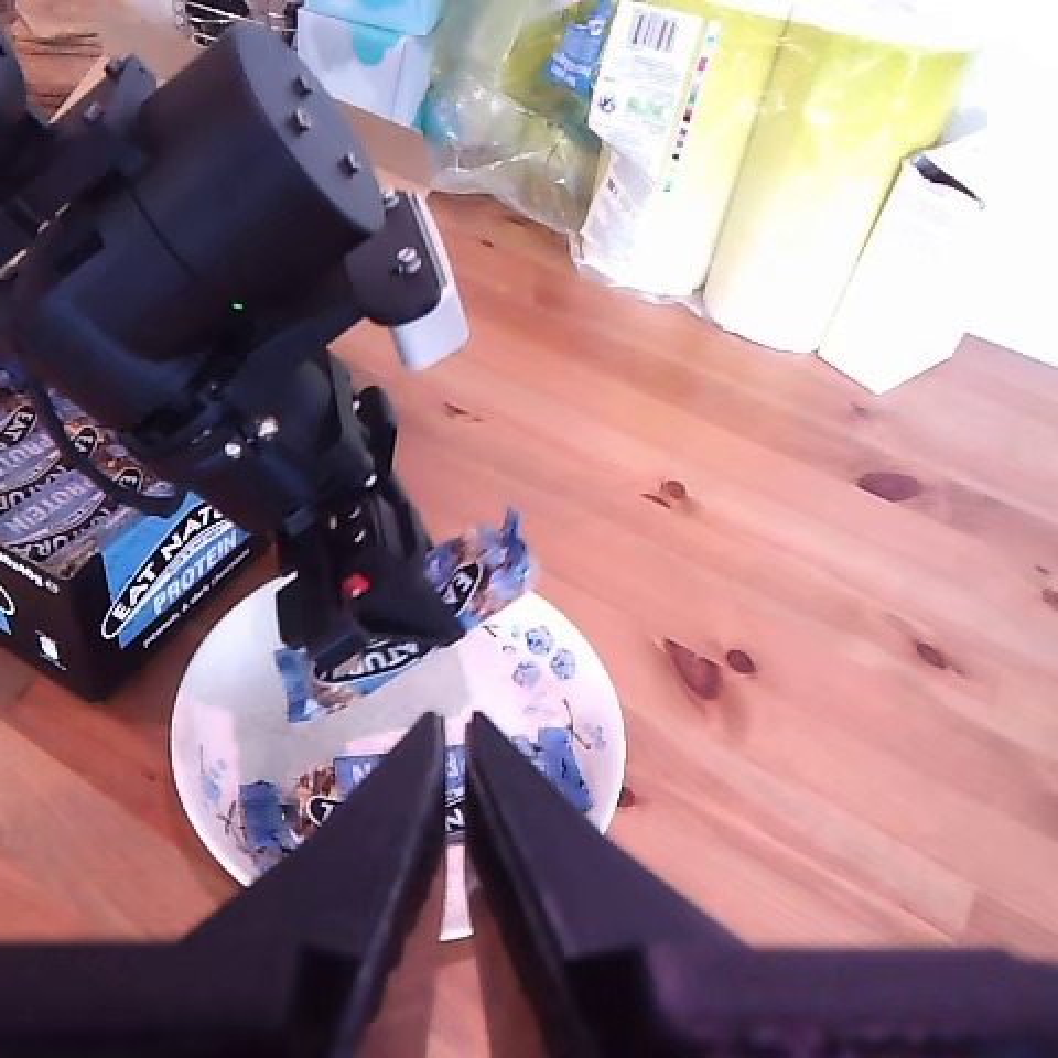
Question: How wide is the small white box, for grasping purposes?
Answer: 7.2 centimetres

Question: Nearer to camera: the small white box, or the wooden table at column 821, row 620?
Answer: The wooden table, I think.

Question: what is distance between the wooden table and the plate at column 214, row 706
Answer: My estimate is 32.4 centimetres.

